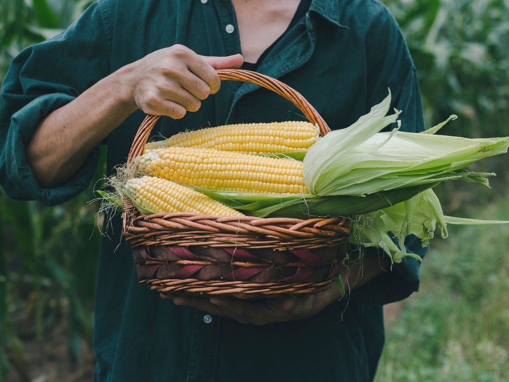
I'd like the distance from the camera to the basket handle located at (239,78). Looks like 99 centimetres.
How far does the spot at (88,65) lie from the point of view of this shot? The camera is 112 centimetres from the spot at (88,65).
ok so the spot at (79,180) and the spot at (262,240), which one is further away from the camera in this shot That's the spot at (79,180).
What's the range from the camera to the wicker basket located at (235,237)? 90 centimetres or so.
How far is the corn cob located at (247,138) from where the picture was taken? 101 centimetres or so.
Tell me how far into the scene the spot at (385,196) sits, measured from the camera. That's 95 centimetres.
